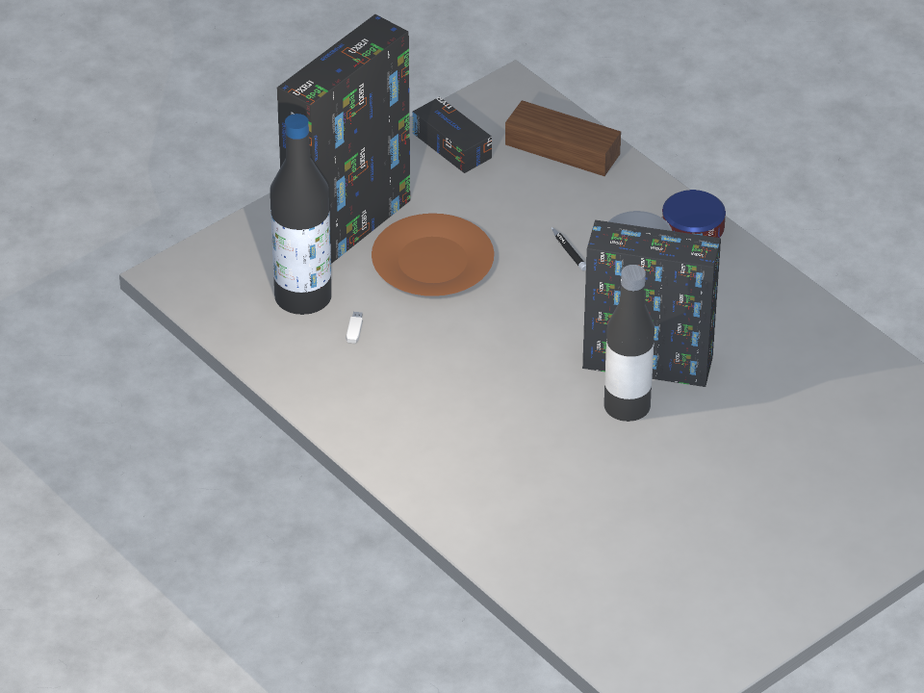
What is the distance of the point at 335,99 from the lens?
4.76 m

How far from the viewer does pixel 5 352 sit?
223.84 inches

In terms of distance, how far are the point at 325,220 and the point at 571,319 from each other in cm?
35.4

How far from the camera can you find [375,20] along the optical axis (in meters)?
4.84

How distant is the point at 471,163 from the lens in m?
5.07

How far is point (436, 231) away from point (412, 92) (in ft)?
3.92

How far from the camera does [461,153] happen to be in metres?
5.05

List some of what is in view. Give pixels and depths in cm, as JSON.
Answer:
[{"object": "block", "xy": [563, 138], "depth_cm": 506.2}, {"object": "bottle", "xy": [629, 350], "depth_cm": 463.8}]

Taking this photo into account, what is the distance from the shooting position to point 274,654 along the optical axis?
524.1cm

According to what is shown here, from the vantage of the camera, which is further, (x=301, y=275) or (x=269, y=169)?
(x=269, y=169)

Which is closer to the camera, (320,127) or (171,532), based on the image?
(320,127)

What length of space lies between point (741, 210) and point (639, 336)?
133.6cm

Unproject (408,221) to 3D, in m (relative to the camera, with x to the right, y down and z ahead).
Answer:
(-0.072, -0.168, 4.980)

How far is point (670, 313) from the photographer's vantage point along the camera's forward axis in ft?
15.40

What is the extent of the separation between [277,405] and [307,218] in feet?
0.80

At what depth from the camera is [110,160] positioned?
6.01 metres

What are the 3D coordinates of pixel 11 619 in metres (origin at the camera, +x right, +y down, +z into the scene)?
(-0.646, 0.391, 5.289)
